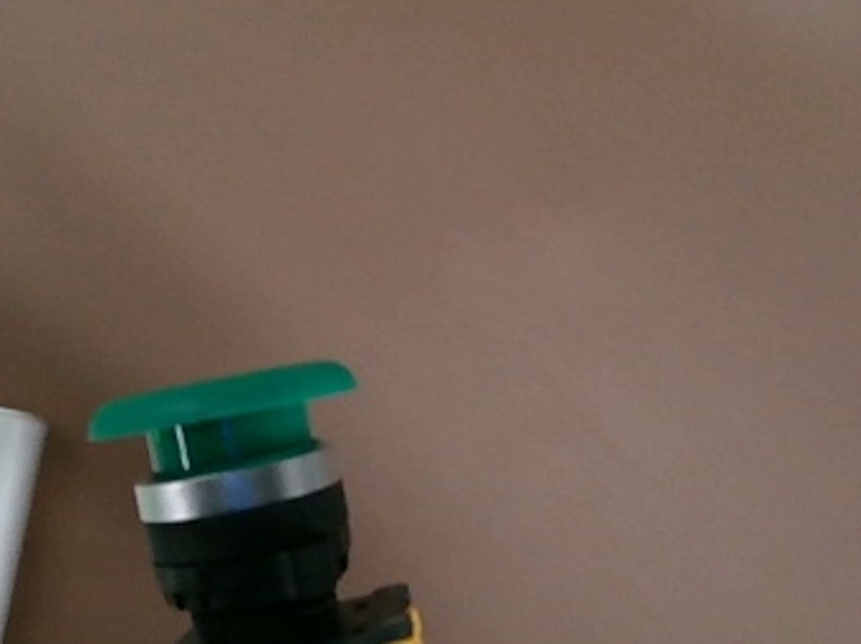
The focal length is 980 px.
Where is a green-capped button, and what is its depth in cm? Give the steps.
Position in the image: (225, 423)
Opposite edges: (216, 379), (233, 465)
Apparent size = sqrt((233 - 216)^2 + (465 - 379)^2) = 88 px
Physical size: about 1.3 cm
Distance = focal length * physical size / apparent size = 980 * 1.3 / 88 = 14.5 cm
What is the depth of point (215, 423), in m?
0.14
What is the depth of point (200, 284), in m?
0.43
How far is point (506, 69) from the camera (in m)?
0.42
